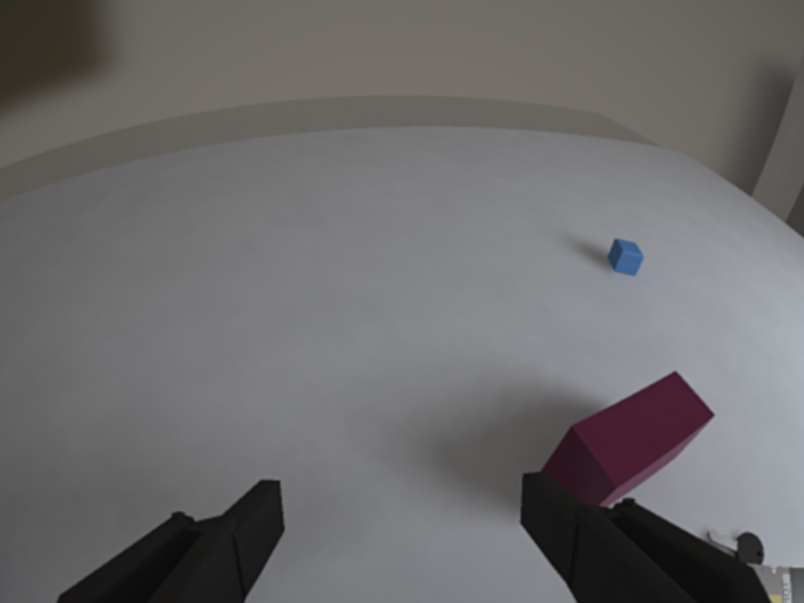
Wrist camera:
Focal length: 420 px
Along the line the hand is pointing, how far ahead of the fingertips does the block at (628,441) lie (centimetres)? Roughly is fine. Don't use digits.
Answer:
Two centimetres
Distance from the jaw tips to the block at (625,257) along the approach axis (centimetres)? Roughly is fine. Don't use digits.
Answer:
Twenty centimetres
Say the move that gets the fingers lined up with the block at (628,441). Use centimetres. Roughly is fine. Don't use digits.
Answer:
Right by eleven centimetres and up by two centimetres
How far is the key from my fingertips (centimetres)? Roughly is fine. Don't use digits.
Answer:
Twenty-two centimetres
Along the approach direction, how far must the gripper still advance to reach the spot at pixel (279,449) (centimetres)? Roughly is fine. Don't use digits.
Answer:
Seven centimetres
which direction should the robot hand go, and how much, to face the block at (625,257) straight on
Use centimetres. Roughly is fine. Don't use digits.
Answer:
Right by twenty-three centimetres and up by fifteen centimetres
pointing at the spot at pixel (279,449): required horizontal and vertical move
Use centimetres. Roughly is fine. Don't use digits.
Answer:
Left by seven centimetres and up by one centimetre
